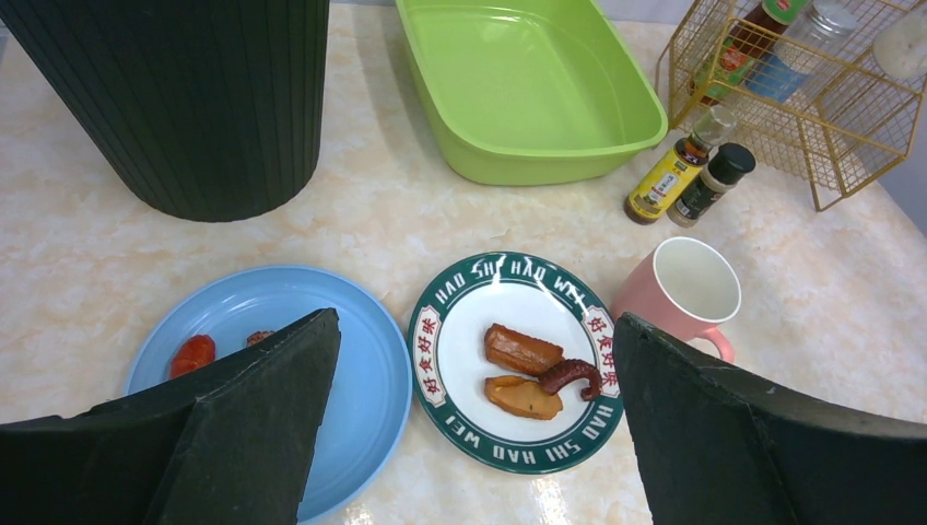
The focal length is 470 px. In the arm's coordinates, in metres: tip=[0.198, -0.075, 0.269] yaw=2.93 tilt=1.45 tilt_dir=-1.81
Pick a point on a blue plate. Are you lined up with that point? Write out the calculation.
Blue plate: pixel (274, 301)
Going straight down, the gripper lands at: (397, 467)
Gap right in the picture ≈ -0.114 m
Gap up in the picture ≈ 0.122 m
Picture right, in the arm's axes = (cos(yaw), sin(yaw)) = (cos(2.93), sin(2.93)) = (-0.978, 0.210)
Picture up, in the arm's axes = (-sin(yaw), cos(yaw)) = (-0.210, -0.978)
Move = gap right * picture right + gap up * picture up = -0.114 * (-0.978, 0.210) + 0.122 * (-0.210, -0.978) = (0.086, -0.143) m
Goal = tip + move = (0.198, -0.075) + (0.086, -0.143) = (0.284, -0.218) m
Length of the move = sqrt(0.086^2 + (-0.143)^2) = 0.167 m
Lined up (within 0.02 m)? 0.167 >= 0.02, so no
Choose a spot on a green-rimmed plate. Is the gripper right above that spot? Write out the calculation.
Green-rimmed plate: pixel (436, 328)
Going straight down, the gripper lands at: (397, 467)
Gap right in the picture ≈ 0.023 m
Gap up in the picture ≈ 0.112 m
Picture right, in the arm's axes = (cos(yaw), sin(yaw)) = (cos(2.93), sin(2.93)) = (-0.978, 0.210)
Picture up, in the arm's axes = (-sin(yaw), cos(yaw)) = (-0.210, -0.978)
Move = gap right * picture right + gap up * picture up = 0.023 * (-0.978, 0.210) + 0.112 * (-0.210, -0.978) = (-0.046, -0.105) m
Goal = tip + move = (0.198, -0.075) + (-0.046, -0.105) = (0.152, -0.180) m
Length of the move = sqrt((-0.046)^2 + (-0.105)^2) = 0.115 m
Lined up (within 0.02 m)? 0.115 >= 0.02, so no
